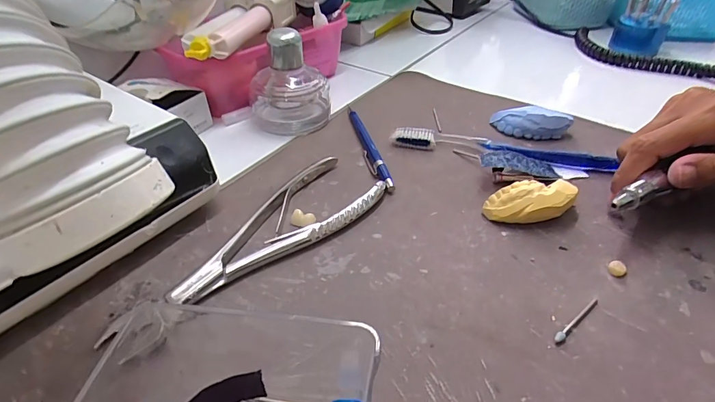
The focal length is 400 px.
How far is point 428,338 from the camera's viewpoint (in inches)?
8.39

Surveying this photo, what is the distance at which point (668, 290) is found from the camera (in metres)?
0.24

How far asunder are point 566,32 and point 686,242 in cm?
44.4

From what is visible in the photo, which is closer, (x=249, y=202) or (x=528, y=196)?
(x=528, y=196)

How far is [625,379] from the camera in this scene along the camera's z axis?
196 millimetres

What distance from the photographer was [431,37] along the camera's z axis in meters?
0.59

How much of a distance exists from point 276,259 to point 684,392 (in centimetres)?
22.2

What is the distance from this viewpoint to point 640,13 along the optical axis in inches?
19.95

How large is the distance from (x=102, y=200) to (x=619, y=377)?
9.48 inches

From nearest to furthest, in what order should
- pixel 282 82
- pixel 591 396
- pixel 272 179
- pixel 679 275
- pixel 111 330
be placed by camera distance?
1. pixel 591 396
2. pixel 111 330
3. pixel 679 275
4. pixel 272 179
5. pixel 282 82

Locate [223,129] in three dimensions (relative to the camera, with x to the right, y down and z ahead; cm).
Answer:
(-12.8, -6.8, 38.4)

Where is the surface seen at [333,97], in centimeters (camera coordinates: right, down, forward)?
(-3.0, -12.9, 50.0)

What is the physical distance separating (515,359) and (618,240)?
0.12m

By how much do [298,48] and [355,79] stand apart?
14.9 cm

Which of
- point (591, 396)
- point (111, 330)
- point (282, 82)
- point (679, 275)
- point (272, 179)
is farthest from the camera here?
point (282, 82)

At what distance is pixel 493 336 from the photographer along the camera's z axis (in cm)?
21.4

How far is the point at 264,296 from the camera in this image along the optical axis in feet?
0.77

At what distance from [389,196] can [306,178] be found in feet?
0.21

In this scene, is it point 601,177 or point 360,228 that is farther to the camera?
point 601,177

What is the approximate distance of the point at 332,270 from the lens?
0.25 meters

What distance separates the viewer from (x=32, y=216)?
0.13 meters

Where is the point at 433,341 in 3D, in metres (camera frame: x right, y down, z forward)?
(0.040, 0.074, 0.212)

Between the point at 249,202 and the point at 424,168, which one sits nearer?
the point at 249,202
